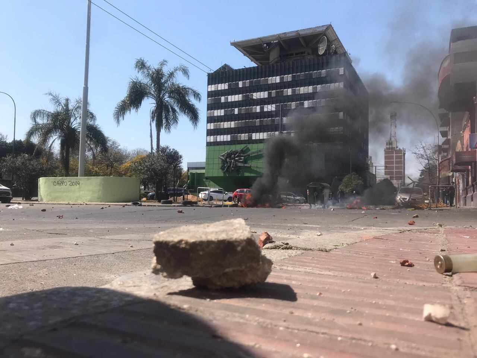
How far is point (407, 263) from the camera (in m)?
3.354
